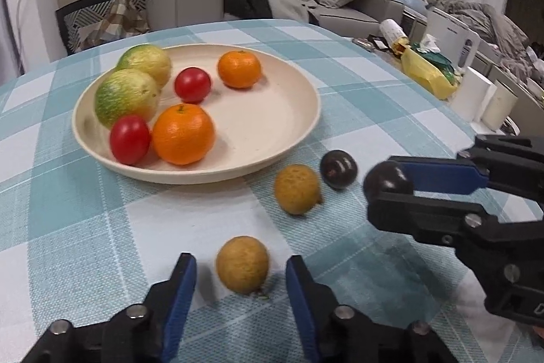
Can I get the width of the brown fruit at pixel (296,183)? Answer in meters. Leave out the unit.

0.030

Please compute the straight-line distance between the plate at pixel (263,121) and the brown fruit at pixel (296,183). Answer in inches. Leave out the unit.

3.9

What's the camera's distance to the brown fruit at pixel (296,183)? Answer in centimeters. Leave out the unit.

16.0

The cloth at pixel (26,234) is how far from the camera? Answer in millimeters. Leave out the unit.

153

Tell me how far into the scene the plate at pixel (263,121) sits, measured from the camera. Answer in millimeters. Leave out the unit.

239

